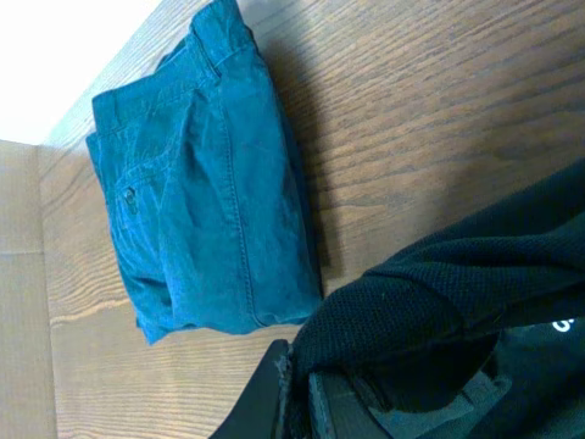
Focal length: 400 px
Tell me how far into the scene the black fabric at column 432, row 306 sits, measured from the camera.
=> 0.095 meters
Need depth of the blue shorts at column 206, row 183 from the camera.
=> 0.290 meters
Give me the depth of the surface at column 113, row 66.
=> 0.573 meters
